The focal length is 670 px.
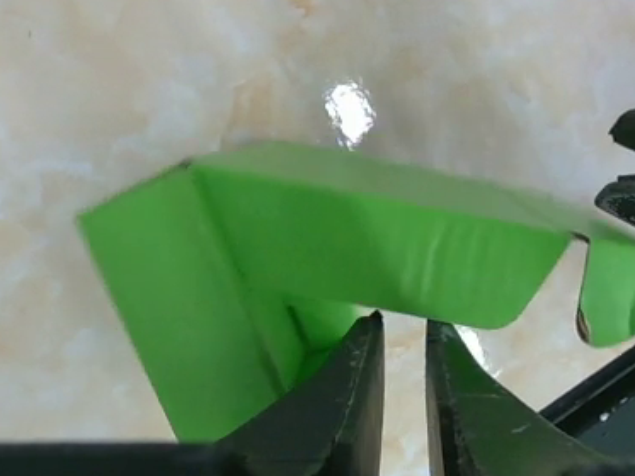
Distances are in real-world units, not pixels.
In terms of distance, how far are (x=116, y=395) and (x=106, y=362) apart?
0.01 meters

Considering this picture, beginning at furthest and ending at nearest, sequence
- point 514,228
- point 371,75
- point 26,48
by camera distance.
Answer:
point 371,75
point 26,48
point 514,228

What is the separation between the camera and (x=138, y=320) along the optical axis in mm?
152

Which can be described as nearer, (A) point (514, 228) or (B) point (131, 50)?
(A) point (514, 228)

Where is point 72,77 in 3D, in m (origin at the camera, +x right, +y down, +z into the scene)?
(-0.085, -0.056, 0.245)

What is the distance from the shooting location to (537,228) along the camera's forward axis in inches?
5.43

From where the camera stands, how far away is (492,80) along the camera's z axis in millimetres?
285

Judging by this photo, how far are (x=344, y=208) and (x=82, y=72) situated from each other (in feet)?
0.48

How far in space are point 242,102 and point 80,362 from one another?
0.369ft

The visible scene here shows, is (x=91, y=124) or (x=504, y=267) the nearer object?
(x=504, y=267)

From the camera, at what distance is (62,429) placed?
250mm

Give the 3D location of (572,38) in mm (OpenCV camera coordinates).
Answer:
(117, -92, 294)

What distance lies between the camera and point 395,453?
282 millimetres

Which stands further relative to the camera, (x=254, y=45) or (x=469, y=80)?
(x=469, y=80)

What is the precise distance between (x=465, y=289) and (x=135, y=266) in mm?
71

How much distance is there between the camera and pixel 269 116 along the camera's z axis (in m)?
0.26

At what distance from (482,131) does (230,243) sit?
17.2 centimetres

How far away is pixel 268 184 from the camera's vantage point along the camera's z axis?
142 mm

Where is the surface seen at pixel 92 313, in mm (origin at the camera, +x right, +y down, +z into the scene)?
(-80, 27, 250)

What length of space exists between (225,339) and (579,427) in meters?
0.23

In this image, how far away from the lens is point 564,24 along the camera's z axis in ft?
0.96

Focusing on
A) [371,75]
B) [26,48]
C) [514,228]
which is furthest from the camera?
[371,75]

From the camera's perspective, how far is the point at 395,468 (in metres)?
0.28
